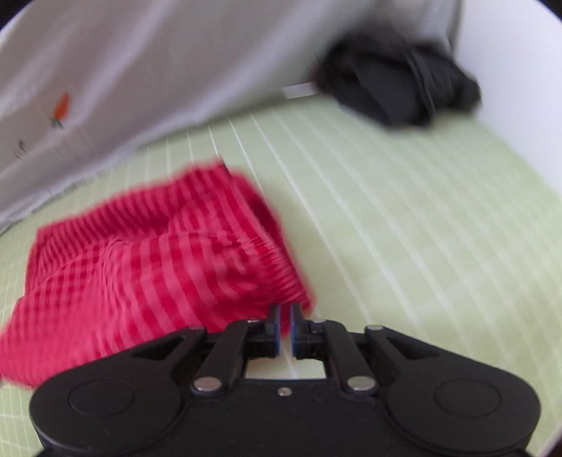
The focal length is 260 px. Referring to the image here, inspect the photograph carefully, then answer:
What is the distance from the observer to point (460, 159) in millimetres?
323

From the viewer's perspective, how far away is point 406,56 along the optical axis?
0.972 ft

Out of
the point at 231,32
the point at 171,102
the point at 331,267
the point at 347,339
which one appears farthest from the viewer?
the point at 171,102

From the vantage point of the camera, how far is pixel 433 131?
0.363 m

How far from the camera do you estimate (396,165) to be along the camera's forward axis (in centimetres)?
31.8

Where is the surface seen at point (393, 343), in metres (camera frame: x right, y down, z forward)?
(0.035, 0.033, 0.078)

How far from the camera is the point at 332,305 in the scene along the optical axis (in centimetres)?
22.2

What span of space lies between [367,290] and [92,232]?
313mm

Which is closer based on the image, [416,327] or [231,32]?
[416,327]

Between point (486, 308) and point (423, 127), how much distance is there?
0.305m

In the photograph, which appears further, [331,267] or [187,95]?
[187,95]

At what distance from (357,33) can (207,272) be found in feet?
1.608

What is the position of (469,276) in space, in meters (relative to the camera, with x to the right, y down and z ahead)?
(0.189, 0.034, 0.222)

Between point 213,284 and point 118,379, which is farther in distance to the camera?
point 213,284

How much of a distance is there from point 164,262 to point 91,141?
37.0cm

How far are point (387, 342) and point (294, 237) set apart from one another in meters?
0.195

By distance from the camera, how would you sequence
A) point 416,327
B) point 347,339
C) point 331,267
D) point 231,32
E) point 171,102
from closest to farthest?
point 347,339 → point 416,327 → point 331,267 → point 231,32 → point 171,102

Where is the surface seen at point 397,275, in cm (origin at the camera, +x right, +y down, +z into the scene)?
(10.4, 3.0, 23.2)

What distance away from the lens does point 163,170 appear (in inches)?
13.87

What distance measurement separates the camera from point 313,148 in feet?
1.135

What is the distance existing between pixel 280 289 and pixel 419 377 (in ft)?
0.397

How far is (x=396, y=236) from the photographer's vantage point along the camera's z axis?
0.843 feet

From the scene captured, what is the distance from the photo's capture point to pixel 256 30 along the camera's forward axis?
29.7 cm
